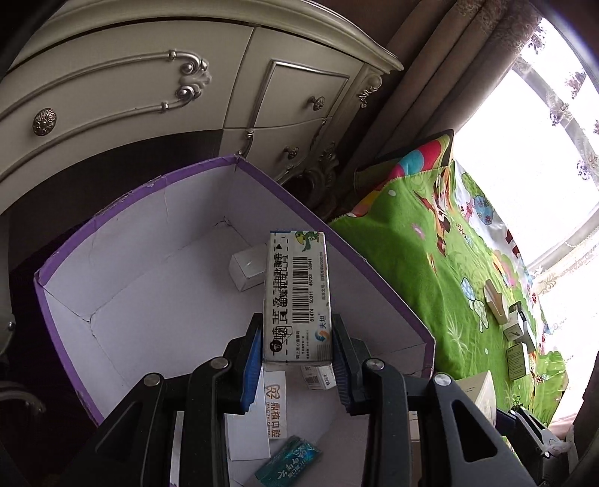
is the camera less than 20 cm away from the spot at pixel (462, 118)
no
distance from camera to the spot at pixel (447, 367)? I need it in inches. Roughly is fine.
Roughly 8 in from the viewpoint.
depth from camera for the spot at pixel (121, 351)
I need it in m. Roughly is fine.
It's 0.18 m away.
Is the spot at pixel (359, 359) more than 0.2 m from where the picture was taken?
no
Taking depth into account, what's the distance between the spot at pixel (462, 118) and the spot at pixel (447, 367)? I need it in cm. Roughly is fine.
It comes to 51 cm.
